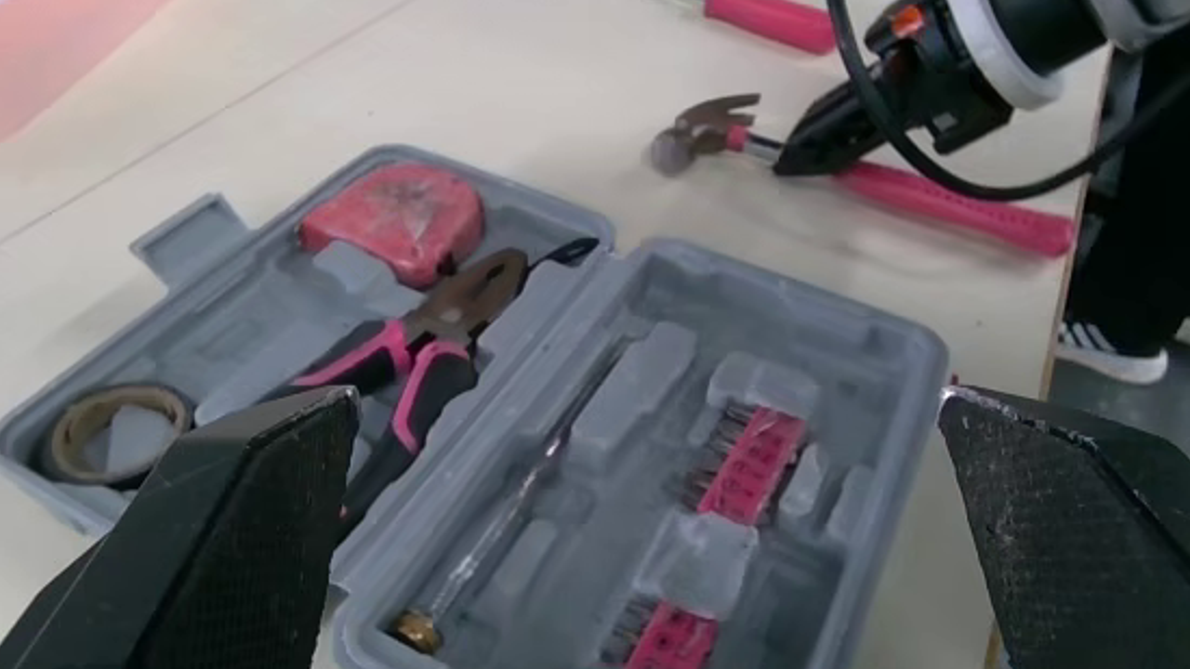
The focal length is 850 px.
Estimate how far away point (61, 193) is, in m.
0.363
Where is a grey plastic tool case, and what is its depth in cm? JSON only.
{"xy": [849, 377], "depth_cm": 29.2}
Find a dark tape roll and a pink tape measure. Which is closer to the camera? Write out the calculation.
Dark tape roll: at (115, 429), depth ≈ 26.5 cm
Pink tape measure: at (392, 215), depth ≈ 33.0 cm
Depths: 26.5 < 33.0
Closer: dark tape roll
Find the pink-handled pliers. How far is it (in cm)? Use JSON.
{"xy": [410, 351], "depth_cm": 29.0}
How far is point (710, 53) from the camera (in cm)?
47.6
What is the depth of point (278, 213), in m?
0.356
